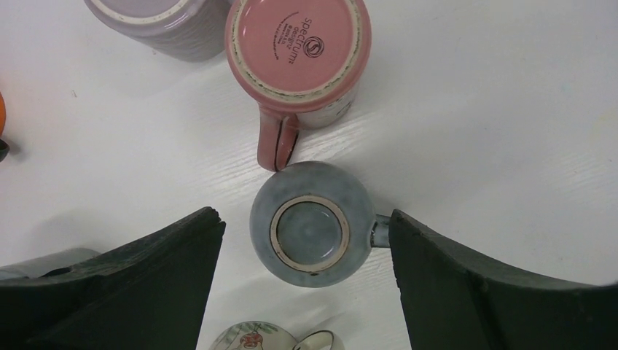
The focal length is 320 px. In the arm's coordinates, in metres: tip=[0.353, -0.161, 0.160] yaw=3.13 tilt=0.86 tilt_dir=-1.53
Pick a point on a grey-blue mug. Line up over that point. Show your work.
Grey-blue mug: at (318, 227)
Spot straight below the gripper: (313, 200)
Gap right in the image ≈ 0.003 m
Gap up in the image ≈ -0.019 m
Image right, in the arm's axes = (cos(yaw), sin(yaw)) = (cos(3.13), sin(3.13)) = (-1.000, 0.012)
Image up, in the arm's axes = (-sin(yaw), cos(yaw)) = (-0.012, -1.000)
Move = gap right × image right + gap up × image up = 0.003 × (-1.000, 0.012) + (-0.019) × (-0.012, -1.000) = (-0.003, 0.019) m
Goal = tip + move = (0.353, -0.161) + (-0.003, 0.019) = (0.350, -0.142) m
Distance to move = √((-0.003)² + 0.019²) = 0.019 m
Lined up before moving (within 0.02 m)? 0.019 < 0.02, so yes
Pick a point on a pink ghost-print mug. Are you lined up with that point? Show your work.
Pink ghost-print mug: at (296, 40)
Spot straight below the gripper: (313, 200)
Gap right in the image ≈ -0.007 m
Gap up in the image ≈ 0.095 m
Image right, in the arm's axes = (cos(yaw), sin(yaw)) = (cos(3.13), sin(3.13)) = (-1.000, 0.012)
Image up, in the arm's axes = (-sin(yaw), cos(yaw)) = (-0.012, -1.000)
Move = gap right × image right + gap up × image up = -0.007 × (-1.000, 0.012) + 0.095 × (-0.012, -1.000) = (0.006, -0.095) m
Goal = tip + move = (0.353, -0.161) + (0.006, -0.095) = (0.359, -0.256) m
Distance to move = √(0.006² + (-0.095)²) = 0.095 m
Lined up (within 0.02 m)? 0.095 ≥ 0.02, so no
